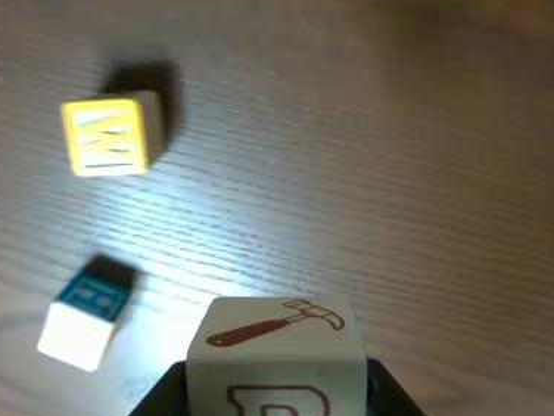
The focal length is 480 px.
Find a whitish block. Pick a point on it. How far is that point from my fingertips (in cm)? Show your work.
Where the fingertips would meet: pixel (268, 402), depth ≈ 9.5 cm
Whitish block: pixel (276, 360), depth ≈ 8.0 cm
Forward = object depth - fingertip depth = 8.0 - 9.5 = -1.5 cm
Right of the fingertips ≈ 0.1 cm
Down from the fingertips ≈ -1.2 cm
Total distance = sqrt(forward^2 + right^2 + down^2) = sqrt((-1.5)^2 + 0.1^2 + (-1.2)^2) = 1.9 cm
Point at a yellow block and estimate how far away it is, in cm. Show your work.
Location: (108, 132)
Edges: (69, 140), (157, 133)
Span in the image = sqrt((157 - 69)^2 + (140 - 133)^2) = 88 px
Physical span ≈ 3.5 cm
Distance from the camera = focal length * physical span / span in the image = 480 * 3.5 / 88 = 19.1 cm
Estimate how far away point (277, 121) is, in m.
0.21
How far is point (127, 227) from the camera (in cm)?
23.7
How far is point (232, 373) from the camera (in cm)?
8.0
